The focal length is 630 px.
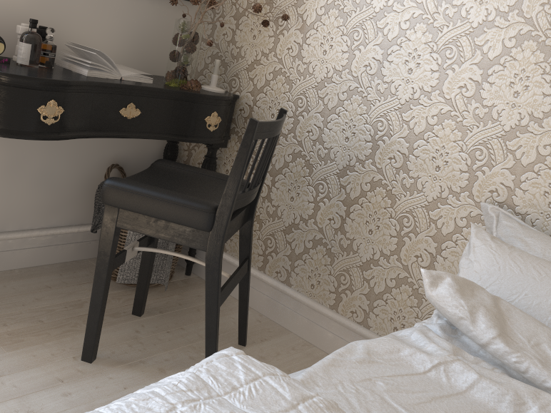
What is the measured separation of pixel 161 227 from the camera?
6.05ft

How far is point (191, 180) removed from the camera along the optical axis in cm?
209

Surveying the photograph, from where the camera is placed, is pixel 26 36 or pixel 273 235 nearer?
pixel 26 36

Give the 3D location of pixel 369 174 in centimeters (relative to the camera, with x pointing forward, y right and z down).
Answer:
(223, 33, -11)

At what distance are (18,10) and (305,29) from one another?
104 centimetres

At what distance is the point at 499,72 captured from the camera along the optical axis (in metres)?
1.90

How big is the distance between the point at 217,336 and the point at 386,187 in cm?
77

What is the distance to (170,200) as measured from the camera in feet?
5.90

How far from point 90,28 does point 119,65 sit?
0.58 ft

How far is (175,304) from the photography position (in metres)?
2.51

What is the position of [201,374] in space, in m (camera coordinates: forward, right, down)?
(1.04, -0.12, 0.27)

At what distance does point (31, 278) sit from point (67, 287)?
15 cm

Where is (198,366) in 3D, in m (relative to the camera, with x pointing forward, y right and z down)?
(1.06, -0.13, 0.26)

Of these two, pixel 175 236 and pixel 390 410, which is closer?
pixel 390 410

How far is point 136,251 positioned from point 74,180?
0.61 m

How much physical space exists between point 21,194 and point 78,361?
30.5 inches

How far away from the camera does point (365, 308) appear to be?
2278 mm

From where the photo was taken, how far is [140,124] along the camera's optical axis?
7.41 feet

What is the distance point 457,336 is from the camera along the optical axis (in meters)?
1.52

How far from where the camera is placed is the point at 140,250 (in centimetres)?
209

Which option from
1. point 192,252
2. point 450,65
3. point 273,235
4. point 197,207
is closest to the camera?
point 197,207

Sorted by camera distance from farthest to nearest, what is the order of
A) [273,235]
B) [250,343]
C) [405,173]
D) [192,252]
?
[192,252] > [273,235] > [250,343] > [405,173]
